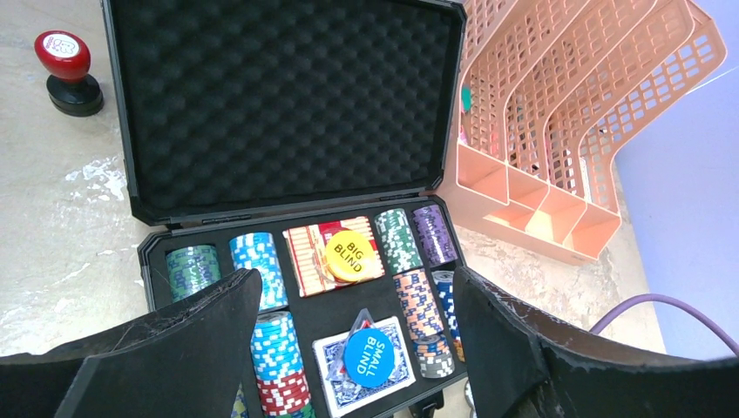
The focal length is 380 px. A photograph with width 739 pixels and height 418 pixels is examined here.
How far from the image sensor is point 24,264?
0.30 m

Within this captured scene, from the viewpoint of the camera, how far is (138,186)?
296 millimetres

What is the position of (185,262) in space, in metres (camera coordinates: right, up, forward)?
(-0.153, -0.040, 0.301)

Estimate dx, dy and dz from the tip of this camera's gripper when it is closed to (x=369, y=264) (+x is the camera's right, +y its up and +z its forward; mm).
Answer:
(3, -25, 216)

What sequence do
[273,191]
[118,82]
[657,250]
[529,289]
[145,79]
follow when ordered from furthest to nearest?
[657,250] > [529,289] > [273,191] > [145,79] > [118,82]

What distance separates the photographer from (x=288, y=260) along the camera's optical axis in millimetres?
350

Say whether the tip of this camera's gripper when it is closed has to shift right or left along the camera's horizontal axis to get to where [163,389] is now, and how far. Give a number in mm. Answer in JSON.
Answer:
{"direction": "left", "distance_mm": 38}

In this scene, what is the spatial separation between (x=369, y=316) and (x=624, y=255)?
60.7 centimetres

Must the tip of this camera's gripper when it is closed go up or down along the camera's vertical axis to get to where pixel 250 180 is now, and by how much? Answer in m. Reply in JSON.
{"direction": "up", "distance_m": 0.055}

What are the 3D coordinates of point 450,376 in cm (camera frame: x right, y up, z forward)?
(7.9, -17.1, 39.0)

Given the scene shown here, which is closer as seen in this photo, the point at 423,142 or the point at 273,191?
the point at 273,191

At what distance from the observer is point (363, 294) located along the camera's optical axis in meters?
0.38

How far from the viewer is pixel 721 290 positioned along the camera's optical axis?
2.092 feet

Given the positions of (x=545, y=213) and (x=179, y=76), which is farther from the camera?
(x=545, y=213)

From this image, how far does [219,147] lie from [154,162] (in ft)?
0.17

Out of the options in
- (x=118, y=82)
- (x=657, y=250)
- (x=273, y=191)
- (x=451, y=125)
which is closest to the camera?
(x=118, y=82)

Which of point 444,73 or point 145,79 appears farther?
point 444,73

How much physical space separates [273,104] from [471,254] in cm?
33.6

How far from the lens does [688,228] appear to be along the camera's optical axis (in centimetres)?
69.7

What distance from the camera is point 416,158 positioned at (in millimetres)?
460

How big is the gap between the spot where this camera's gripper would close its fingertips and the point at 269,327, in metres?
0.19

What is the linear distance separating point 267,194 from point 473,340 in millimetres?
291

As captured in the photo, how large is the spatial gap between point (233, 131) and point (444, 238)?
249 millimetres

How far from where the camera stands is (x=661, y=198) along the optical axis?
2.452 ft

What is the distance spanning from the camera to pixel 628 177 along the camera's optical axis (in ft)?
2.67

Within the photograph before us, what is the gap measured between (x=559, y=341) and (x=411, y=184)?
0.39 m

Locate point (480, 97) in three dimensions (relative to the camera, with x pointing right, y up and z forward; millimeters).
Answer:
(179, 196, 632)
